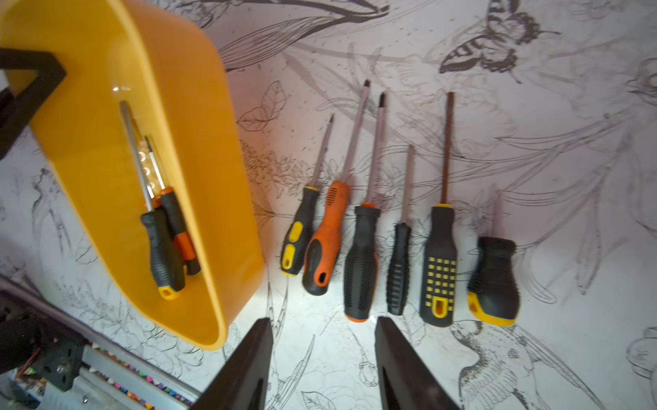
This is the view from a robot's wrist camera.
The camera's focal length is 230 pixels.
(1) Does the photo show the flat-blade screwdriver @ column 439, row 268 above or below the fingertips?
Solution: The flat-blade screwdriver @ column 439, row 268 appears above the fingertips in the photo.
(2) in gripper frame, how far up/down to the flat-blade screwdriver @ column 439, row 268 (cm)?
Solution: The TCP, moving up or down in the tool frame to center on the flat-blade screwdriver @ column 439, row 268, needs to go 4.1 centimetres down.
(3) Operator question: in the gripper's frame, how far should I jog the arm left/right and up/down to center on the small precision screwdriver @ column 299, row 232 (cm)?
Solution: Aligning the claw with the small precision screwdriver @ column 299, row 232 in the gripper's own frame takes 2.4 centimetres left and 3.7 centimetres down.
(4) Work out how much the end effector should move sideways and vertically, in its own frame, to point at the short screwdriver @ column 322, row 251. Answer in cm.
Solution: Aligning the claw with the short screwdriver @ column 322, row 251 in the end effector's frame takes 0.2 centimetres left and 4.2 centimetres down.
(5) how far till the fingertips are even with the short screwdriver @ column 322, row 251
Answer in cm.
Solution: Something like 10.4 centimetres.
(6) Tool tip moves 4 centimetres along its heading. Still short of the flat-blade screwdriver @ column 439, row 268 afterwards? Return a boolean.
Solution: True
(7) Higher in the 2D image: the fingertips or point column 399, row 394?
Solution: The fingertips are higher in the 2D image.
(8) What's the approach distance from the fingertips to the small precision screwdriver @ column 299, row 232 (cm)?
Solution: About 12.4 centimetres.
